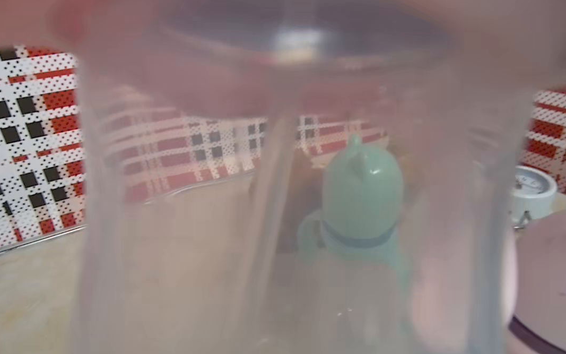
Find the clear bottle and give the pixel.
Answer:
[290,265]

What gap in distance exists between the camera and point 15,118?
47.9cm

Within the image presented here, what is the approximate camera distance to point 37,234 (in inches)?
21.48

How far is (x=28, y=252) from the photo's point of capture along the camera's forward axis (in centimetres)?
47.3

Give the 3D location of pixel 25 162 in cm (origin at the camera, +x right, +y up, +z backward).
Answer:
(-37.7, 1.9, -50.6)

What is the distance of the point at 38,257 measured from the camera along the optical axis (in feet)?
1.520

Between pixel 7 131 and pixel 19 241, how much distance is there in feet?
0.542

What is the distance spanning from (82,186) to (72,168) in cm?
3.2

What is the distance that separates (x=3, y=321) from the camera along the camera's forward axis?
0.368 m

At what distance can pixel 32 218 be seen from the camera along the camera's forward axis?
0.536m

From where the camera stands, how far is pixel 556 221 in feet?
0.622

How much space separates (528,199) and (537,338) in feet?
1.184

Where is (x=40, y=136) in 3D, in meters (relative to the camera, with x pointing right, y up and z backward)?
(-0.352, 0.054, -0.504)

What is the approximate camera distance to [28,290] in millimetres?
409
